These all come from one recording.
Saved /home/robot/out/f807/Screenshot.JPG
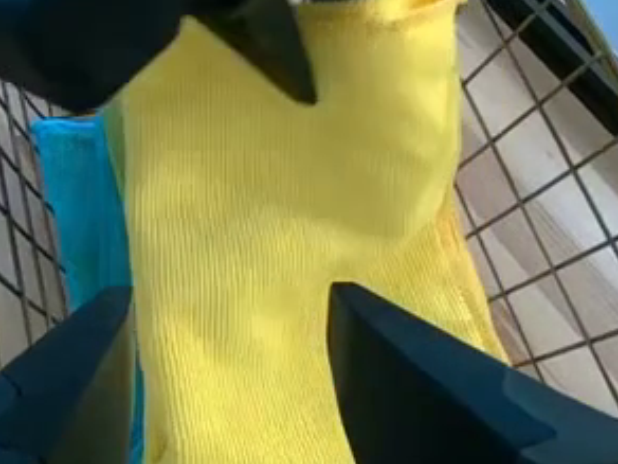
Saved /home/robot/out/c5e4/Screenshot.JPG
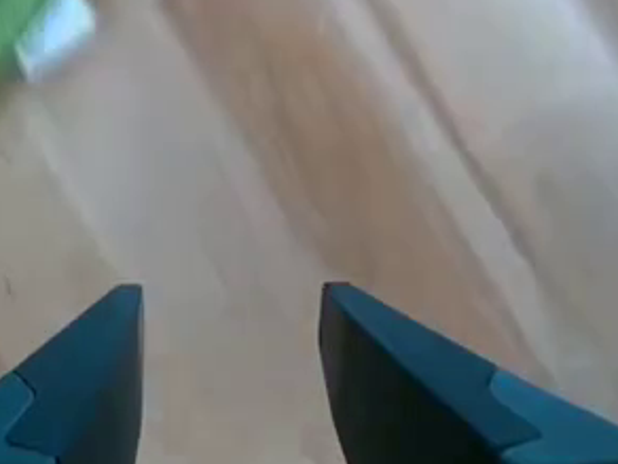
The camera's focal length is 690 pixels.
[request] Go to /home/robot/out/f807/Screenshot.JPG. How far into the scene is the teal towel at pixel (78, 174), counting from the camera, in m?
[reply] 0.296
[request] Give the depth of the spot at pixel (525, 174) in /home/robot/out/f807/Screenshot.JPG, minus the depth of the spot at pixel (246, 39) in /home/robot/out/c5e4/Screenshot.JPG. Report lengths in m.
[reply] 0.213
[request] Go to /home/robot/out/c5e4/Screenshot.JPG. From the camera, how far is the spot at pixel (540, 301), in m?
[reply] 0.186
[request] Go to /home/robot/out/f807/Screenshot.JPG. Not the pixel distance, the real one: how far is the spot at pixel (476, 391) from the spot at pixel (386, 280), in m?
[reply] 0.168
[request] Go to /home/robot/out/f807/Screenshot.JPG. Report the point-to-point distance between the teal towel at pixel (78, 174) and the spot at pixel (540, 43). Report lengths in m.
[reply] 0.274
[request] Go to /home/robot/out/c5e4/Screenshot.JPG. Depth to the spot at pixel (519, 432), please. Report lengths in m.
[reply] 0.067
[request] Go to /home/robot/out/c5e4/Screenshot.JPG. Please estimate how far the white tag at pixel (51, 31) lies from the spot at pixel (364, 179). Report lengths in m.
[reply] 0.087
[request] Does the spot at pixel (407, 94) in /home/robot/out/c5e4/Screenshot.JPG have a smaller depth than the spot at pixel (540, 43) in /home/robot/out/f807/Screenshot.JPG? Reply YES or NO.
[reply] YES
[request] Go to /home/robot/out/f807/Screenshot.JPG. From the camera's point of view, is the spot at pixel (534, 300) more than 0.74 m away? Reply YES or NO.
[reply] NO
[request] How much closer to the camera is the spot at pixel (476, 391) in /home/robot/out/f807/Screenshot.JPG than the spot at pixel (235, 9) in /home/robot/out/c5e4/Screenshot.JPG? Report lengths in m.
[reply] 0.096
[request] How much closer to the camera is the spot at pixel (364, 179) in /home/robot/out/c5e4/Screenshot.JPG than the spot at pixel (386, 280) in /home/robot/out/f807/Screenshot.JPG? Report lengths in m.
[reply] 0.066
